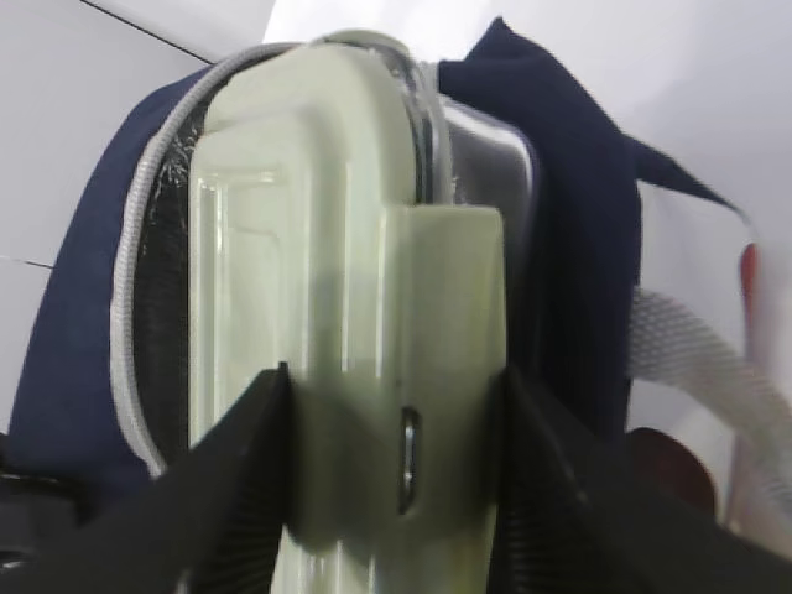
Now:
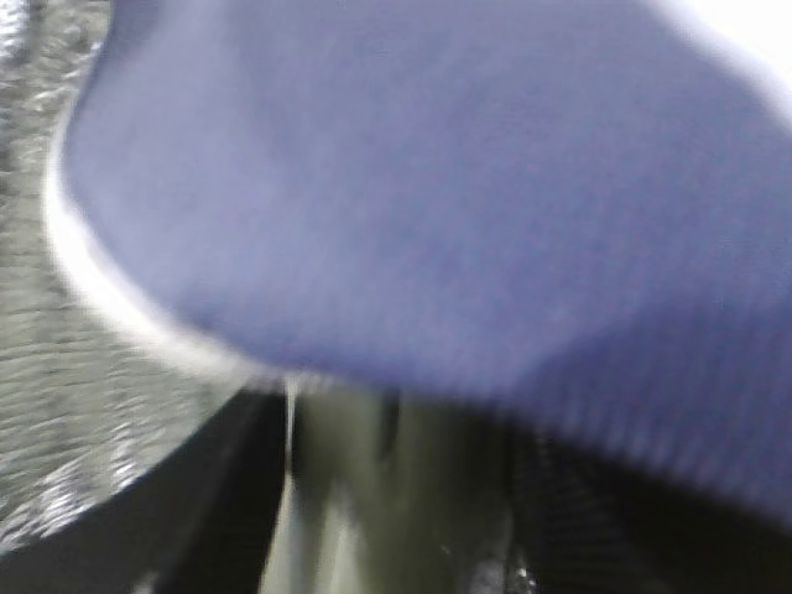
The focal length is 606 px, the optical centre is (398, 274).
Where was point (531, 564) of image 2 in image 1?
on the gripper
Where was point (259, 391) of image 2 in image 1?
on the gripper
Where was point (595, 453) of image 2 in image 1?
on the gripper
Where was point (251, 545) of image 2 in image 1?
on the gripper
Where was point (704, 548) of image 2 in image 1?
on the gripper
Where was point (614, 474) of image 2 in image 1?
on the gripper
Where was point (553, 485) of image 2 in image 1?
on the gripper
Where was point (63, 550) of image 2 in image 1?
on the gripper
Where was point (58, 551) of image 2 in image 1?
on the gripper
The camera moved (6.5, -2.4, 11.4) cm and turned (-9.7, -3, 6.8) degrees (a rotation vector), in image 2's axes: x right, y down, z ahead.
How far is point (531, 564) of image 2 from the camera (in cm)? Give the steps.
Match in image 1: it moves with the camera, so can't triangulate
Depth ≈ 9.1 cm
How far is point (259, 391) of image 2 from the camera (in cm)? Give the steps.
Match in image 1: it moves with the camera, so can't triangulate
Depth ≈ 10.3 cm
